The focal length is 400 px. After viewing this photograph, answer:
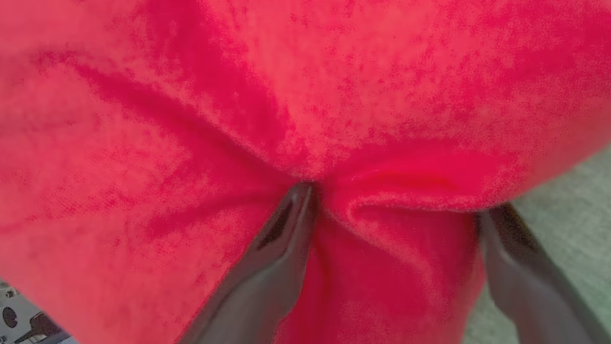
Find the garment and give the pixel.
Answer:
[356, 29]

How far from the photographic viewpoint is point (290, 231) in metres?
0.090

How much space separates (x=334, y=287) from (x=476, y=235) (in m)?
0.038

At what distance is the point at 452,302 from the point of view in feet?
0.308

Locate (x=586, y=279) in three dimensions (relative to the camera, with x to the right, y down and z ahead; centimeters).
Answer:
(6.3, 2.5, 7.9)

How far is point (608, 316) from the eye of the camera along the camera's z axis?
0.078 meters

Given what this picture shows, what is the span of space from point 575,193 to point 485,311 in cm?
3.8

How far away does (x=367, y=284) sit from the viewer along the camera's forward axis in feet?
0.323

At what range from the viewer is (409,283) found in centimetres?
9.4

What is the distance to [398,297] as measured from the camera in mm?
96

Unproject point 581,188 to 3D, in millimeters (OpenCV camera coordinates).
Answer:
(59, 4, 77)

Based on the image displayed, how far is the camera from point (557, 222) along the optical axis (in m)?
0.080

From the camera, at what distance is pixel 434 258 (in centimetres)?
9.0

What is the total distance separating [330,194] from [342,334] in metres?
0.036
